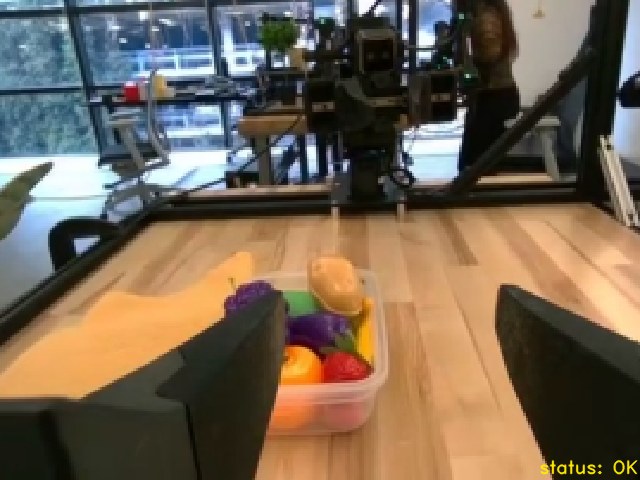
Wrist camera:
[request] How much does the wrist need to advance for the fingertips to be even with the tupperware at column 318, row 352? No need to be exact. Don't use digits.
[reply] Nineteen centimetres
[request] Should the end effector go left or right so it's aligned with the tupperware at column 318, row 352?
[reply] Left
